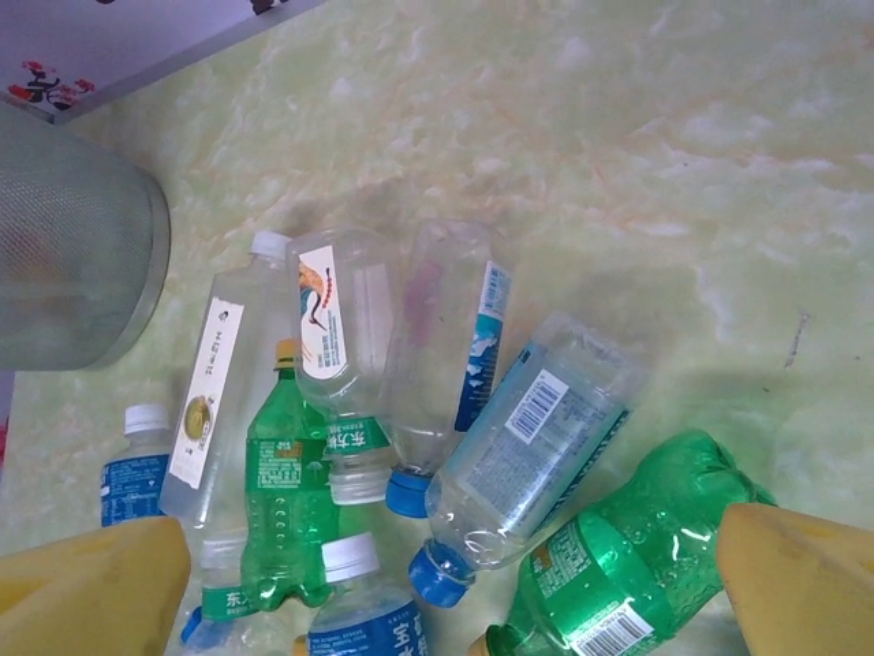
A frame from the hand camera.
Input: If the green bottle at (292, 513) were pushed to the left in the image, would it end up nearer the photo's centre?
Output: no
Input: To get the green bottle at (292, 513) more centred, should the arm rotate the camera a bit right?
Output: no
